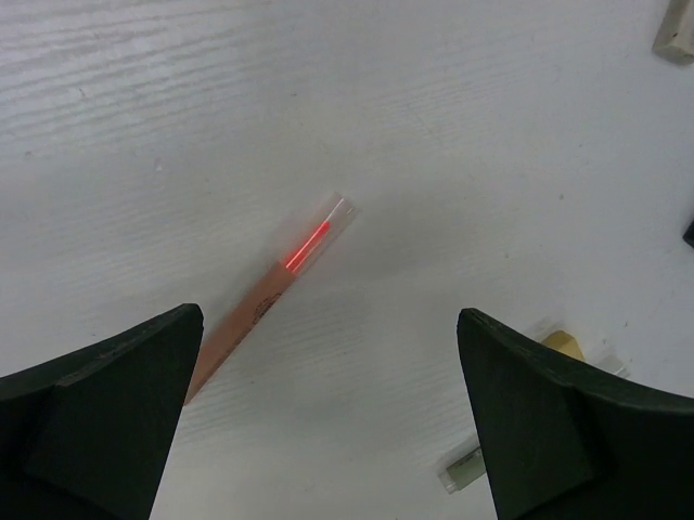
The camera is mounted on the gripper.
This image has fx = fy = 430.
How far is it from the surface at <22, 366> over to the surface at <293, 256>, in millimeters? 119 millimeters
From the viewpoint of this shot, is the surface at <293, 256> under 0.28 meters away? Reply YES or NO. YES
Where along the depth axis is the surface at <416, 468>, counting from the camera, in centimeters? 22.4 centimeters
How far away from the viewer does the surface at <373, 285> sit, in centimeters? 19.3 centimeters
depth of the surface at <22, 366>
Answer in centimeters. 17.0 centimeters
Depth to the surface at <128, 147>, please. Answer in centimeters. 15.9 centimeters
